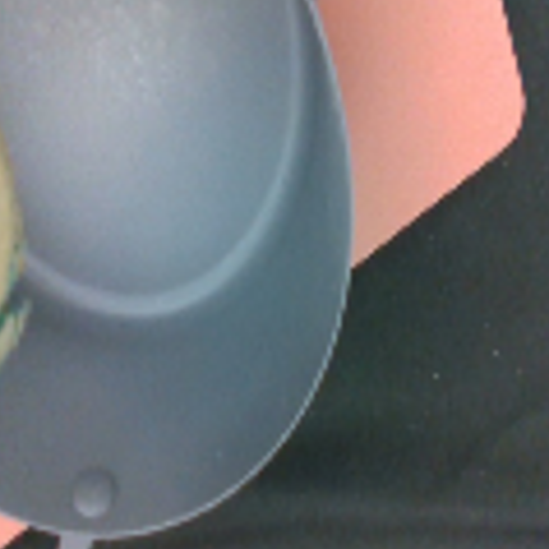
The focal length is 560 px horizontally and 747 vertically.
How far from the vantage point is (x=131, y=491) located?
0.17 metres

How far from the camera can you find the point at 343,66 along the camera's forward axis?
0.18 metres

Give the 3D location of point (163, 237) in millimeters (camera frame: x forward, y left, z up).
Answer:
(194, 38, 10)

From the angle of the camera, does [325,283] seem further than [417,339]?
No

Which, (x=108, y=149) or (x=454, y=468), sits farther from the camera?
(x=454, y=468)

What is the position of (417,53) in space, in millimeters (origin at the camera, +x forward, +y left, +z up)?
(177, -44, 52)

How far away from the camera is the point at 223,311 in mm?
189

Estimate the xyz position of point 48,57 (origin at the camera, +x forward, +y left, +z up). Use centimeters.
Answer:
(17.8, 7.0, 5.1)

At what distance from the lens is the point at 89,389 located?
0.617ft

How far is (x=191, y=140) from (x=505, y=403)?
0.539 ft

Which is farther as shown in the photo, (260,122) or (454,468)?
(454,468)

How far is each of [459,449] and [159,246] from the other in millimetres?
158

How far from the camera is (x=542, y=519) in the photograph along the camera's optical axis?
0.905ft

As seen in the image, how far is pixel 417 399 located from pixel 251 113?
0.13 meters

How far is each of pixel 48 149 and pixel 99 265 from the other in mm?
33

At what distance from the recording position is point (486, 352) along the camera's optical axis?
0.789ft

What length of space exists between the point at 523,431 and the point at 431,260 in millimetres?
81

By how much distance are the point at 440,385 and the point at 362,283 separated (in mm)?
52

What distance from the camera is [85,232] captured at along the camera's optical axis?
195mm

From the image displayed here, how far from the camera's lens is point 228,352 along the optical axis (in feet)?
0.59

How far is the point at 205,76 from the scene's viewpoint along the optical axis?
17.5cm
